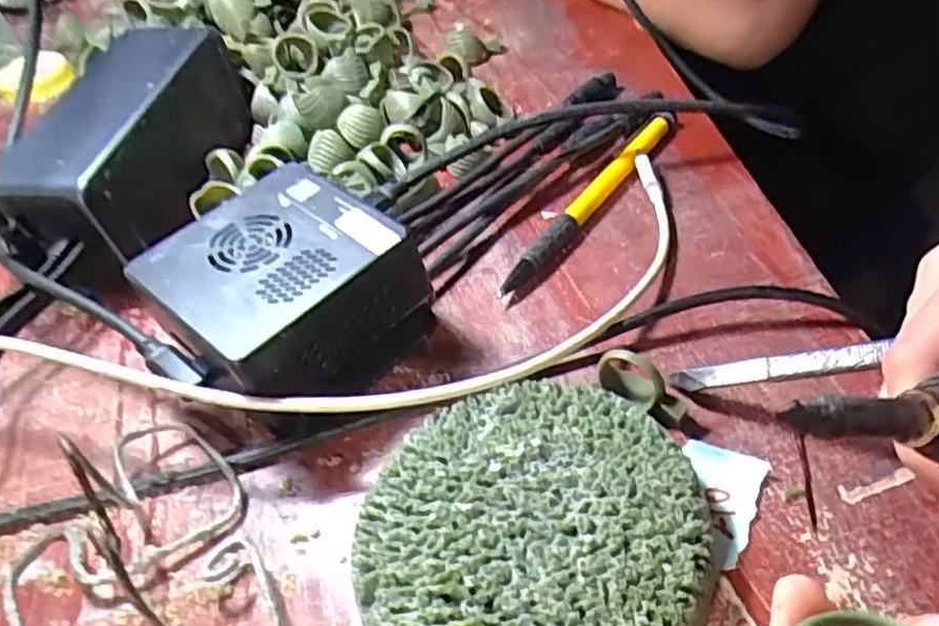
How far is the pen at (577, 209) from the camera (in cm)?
32.2
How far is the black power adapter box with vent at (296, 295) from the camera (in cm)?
26.9
